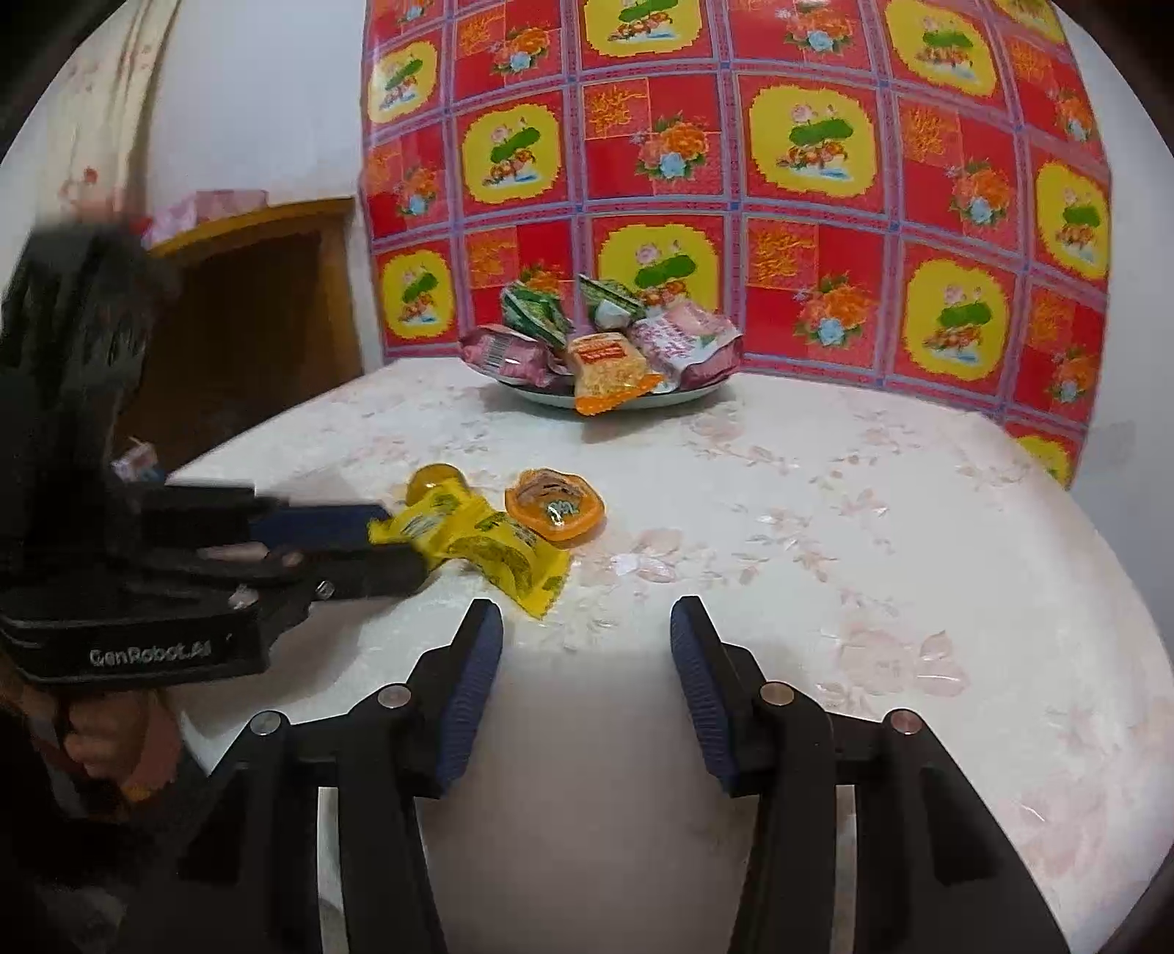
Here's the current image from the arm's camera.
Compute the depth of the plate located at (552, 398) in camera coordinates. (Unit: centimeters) Looks like 27.5 cm.
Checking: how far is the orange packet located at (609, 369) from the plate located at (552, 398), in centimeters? Around 4.7 cm.
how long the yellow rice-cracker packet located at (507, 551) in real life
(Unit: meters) I'd guess 0.045 m.
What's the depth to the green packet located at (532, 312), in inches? That's 11.2 in.
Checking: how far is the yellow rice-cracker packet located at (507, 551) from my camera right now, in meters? The camera is 0.143 m from the yellow rice-cracker packet located at (507, 551).
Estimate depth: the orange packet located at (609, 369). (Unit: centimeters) 24.4 cm.
